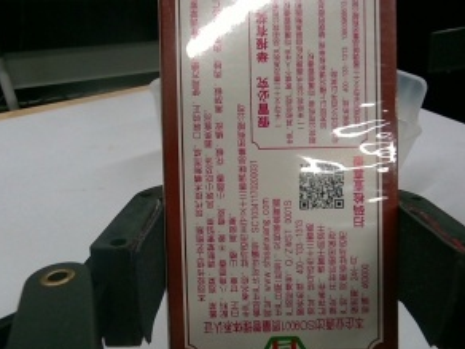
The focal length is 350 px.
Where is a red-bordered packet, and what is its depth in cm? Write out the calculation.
Location: (277, 77)
Edges: (165, 191), (395, 189)
Size in the image = √((395 - 165)² + (191 - 189)²) = 230 px
Real size ≈ 5.2 cm
Distance = focal length × real size / size in the image = 350 × 5.2 / 230 = 7.9 cm
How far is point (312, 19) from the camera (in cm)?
7.6
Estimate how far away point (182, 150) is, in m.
0.08
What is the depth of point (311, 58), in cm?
7.6
